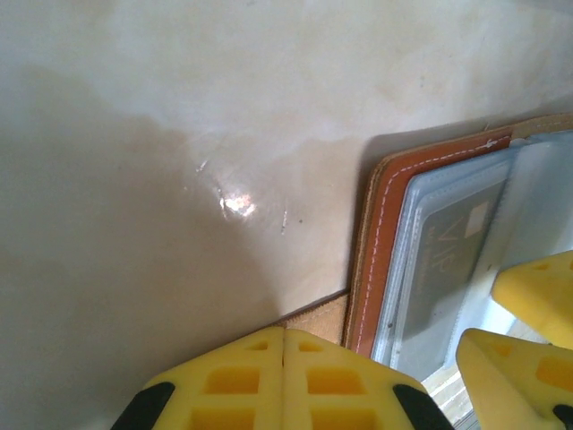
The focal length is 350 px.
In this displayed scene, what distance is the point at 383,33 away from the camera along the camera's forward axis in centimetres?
7.0

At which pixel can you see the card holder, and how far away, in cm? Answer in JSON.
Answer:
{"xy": [383, 235], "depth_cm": 9.0}

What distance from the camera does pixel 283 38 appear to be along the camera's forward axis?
0.195ft

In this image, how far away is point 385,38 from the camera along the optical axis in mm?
71

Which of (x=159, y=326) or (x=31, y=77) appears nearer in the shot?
(x=31, y=77)

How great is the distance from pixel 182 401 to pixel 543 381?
9.0cm

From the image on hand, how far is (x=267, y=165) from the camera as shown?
0.227 ft

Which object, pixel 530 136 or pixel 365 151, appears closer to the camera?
pixel 365 151

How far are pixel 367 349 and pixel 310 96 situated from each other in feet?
0.270

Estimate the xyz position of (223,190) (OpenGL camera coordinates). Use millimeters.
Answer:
(-11, 5, -66)

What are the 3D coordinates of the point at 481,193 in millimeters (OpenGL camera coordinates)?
(60, 7, -104)

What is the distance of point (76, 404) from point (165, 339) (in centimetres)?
2.0

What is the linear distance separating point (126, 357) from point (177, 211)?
33mm

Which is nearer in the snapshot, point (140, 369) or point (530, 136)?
point (140, 369)

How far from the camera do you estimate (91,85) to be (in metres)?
0.048

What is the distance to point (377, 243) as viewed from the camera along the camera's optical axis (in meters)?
0.090

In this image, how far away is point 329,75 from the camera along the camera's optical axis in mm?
68

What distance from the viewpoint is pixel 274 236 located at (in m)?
0.078
